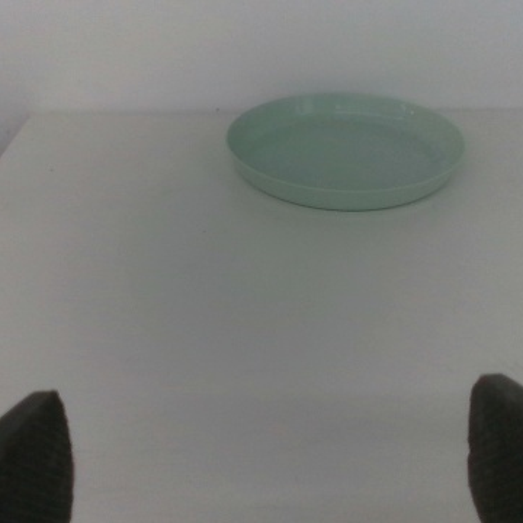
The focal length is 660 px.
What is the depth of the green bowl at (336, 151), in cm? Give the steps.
Physical size ≈ 18.2 cm
Edge pixels: (231, 151), (462, 151)
Size in the image = 462 - 231 = 231 px
Distance = focal length · physical size / size in the image = 660 · 18.2 / 231 = 52.0 cm
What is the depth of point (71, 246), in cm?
43.3
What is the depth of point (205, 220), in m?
0.459
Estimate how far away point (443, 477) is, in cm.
27.5
